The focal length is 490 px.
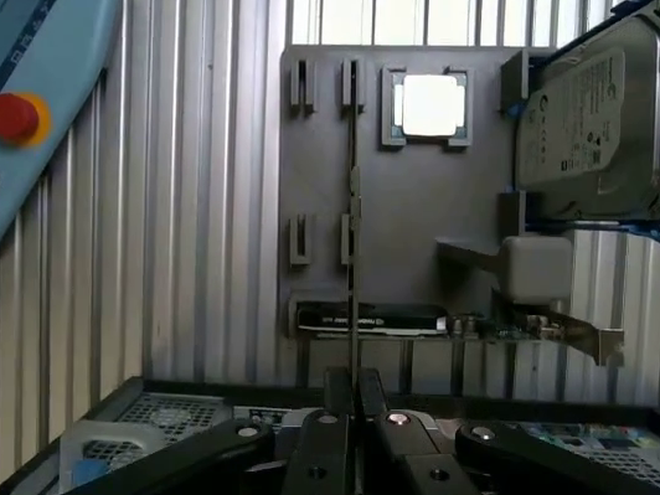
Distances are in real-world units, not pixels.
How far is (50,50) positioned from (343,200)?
0.23m

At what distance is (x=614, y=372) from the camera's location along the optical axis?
384 mm

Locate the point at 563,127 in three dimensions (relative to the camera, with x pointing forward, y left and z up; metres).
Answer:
(0.293, -0.139, 0.072)

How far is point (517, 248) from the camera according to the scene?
227mm

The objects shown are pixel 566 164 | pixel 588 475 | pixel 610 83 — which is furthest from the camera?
pixel 566 164

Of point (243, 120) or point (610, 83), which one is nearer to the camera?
point (610, 83)

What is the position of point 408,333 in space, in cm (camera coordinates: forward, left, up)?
(29.2, -4.6, -5.1)

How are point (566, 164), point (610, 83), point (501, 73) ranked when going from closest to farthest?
point (610, 83), point (566, 164), point (501, 73)

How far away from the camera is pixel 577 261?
1.242 ft

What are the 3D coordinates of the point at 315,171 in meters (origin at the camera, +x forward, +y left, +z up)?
(0.360, 0.011, 0.056)

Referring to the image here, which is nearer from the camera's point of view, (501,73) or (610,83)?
(610,83)

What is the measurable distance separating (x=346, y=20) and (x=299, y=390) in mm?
278

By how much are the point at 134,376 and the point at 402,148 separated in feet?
0.85

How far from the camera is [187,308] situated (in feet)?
1.20

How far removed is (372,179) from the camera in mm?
360

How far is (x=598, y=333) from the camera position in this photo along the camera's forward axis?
0.822 ft

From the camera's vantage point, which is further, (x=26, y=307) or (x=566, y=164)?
(x=26, y=307)

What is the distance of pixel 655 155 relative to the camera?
0.22m

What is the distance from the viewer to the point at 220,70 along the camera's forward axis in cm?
36.1

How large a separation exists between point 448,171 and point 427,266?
0.233 feet

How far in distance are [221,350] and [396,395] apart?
0.14 metres

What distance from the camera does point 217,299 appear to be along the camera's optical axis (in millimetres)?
366

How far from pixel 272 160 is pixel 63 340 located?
209 mm
